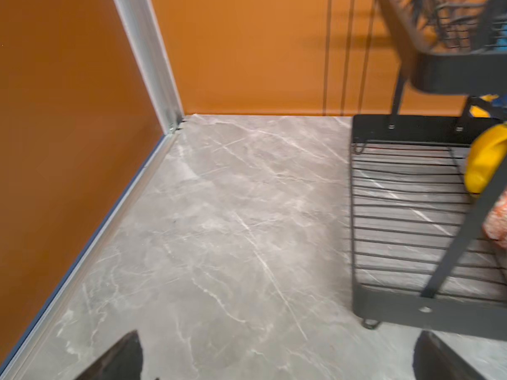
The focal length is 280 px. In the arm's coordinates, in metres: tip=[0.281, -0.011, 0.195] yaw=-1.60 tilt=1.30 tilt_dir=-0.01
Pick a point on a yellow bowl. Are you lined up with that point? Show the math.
Yellow bowl: pixel (491, 146)
Where the gripper would land if lowered straight down: below the picture
Offset right in the picture: about 0.244 m
Offset up in the picture: about 0.233 m
Picture right, in the arm's axes = (cos(yaw), sin(yaw)) = (cos(-1.60), sin(-1.60)) = (-0.029, -1.000)
Picture up, in the arm's axes = (-sin(yaw), cos(yaw)) = (1.000, -0.029)
Move = offset right * picture right + offset up * picture up = 0.244 * (-0.029, -1.000) + 0.233 * (1.000, -0.029) = (0.226, -0.251) m
Target = tip + move = (0.281, -0.011) + (0.226, -0.251) = (0.507, -0.262) m
Distance to move = sqrt(0.226^2 + (-0.251)^2) = 0.338 m
Lined up (within 0.02 m)? 0.338 >= 0.02, so no
